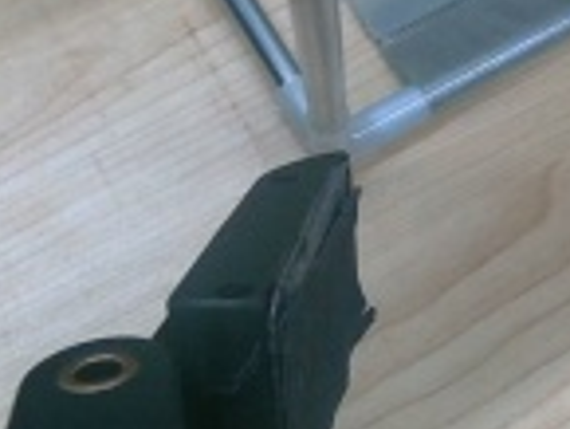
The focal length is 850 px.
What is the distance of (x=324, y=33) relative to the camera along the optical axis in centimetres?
17.7

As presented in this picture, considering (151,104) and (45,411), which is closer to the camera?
(45,411)

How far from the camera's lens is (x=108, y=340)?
0.083 meters

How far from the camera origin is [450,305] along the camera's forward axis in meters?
0.228

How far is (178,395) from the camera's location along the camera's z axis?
0.076 metres

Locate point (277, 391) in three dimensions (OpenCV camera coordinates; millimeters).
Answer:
(0, 17, 82)

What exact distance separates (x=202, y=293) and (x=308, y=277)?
1.1 cm

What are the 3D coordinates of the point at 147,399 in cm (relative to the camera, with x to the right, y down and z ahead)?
(-1.1, 1.5, 7.5)

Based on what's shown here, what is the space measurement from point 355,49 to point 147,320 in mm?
97

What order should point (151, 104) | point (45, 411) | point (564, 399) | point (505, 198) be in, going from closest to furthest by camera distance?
point (45, 411), point (564, 399), point (505, 198), point (151, 104)

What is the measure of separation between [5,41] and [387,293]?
0.428 feet

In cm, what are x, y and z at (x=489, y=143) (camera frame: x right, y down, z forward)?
(5.9, -2.1, 24.2)

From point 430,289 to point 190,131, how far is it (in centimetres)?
8.1

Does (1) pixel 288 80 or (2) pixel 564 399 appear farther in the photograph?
(1) pixel 288 80

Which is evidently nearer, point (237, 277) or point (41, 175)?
point (237, 277)

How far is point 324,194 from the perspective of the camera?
0.102m

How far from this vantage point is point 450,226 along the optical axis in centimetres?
23.5

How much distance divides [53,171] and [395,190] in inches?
3.65

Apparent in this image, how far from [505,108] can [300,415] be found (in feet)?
0.583

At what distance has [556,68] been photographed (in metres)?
0.247

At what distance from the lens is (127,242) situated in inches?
9.60

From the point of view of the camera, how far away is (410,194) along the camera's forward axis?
0.785ft

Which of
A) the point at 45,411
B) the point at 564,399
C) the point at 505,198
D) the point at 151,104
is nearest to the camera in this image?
the point at 45,411
